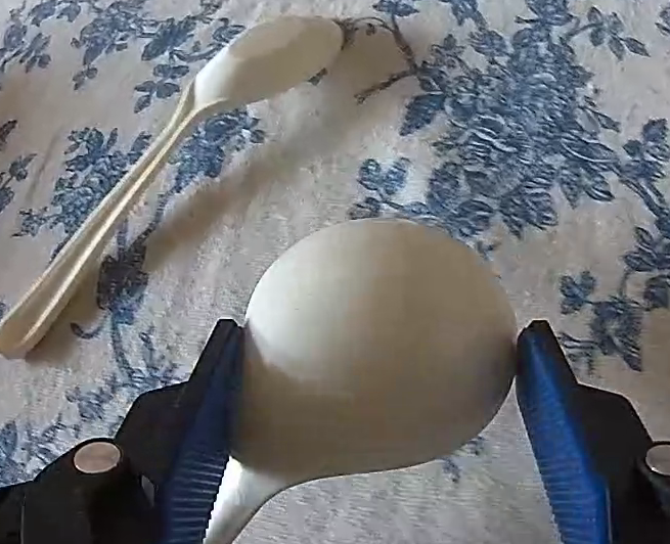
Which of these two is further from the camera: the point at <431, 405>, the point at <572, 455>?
Of the point at <431, 405> and the point at <572, 455>, the more remote from the camera is the point at <431, 405>.
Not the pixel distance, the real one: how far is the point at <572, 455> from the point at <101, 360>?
From the point at <572, 455> to the point at <101, 360> it is 12.5 cm.
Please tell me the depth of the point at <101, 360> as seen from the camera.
Relative to the camera, the point at <101, 360> sits at a depth of 16.4 cm.
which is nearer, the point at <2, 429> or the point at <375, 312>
Of the two, the point at <2, 429> and the point at <375, 312>, the one nearest the camera is the point at <375, 312>.
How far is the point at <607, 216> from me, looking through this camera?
The photo places the point at <607, 216> at a depth of 15.6 cm.
